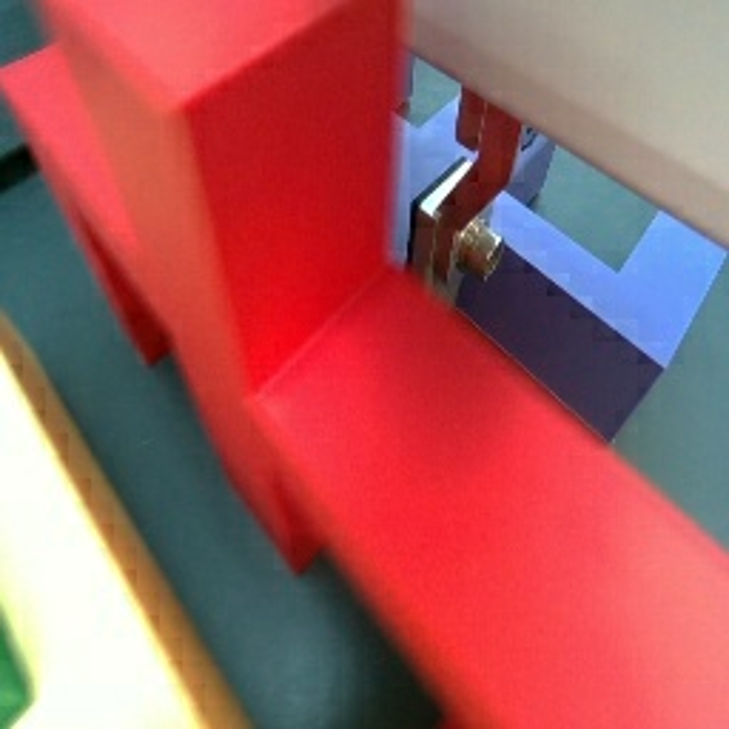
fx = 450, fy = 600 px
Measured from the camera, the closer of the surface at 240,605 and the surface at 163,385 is the surface at 240,605.
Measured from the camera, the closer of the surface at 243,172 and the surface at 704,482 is the surface at 243,172.
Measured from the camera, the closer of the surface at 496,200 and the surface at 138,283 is the surface at 138,283.
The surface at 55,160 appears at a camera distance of 9.1cm.
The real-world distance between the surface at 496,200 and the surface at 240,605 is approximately 12.1cm.
